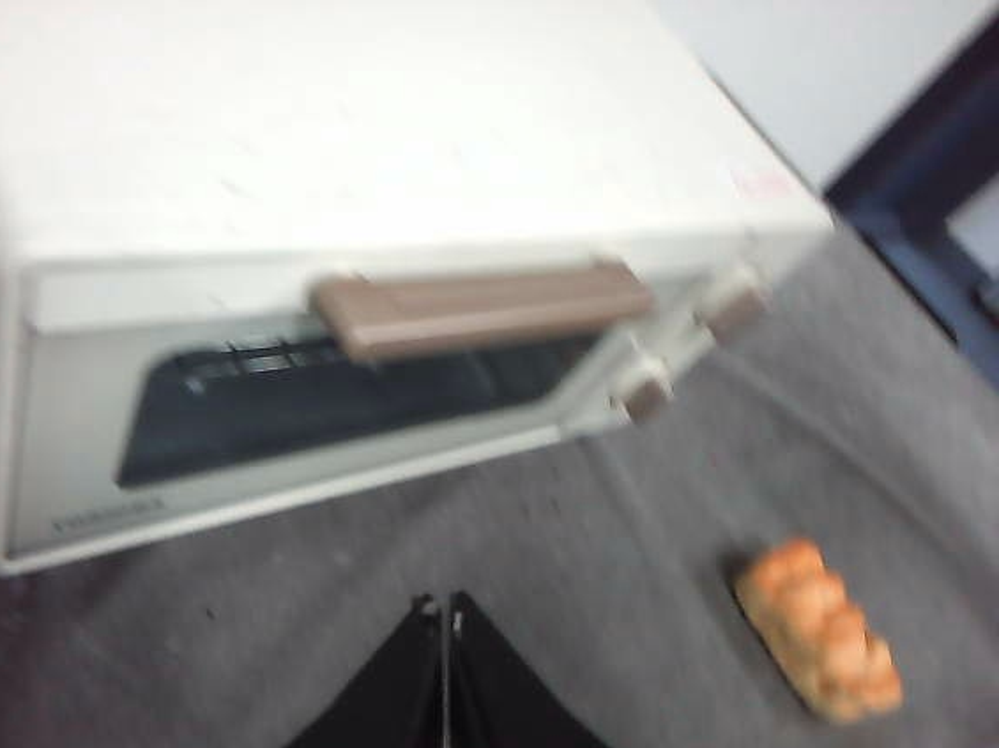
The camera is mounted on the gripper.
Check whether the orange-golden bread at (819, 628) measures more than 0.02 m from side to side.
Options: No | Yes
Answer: Yes
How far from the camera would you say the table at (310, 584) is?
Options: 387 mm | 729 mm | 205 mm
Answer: 387 mm
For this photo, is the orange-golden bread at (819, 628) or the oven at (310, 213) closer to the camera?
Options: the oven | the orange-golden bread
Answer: the oven
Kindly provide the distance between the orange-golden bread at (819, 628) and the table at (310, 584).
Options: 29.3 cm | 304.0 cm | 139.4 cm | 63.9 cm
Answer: 29.3 cm
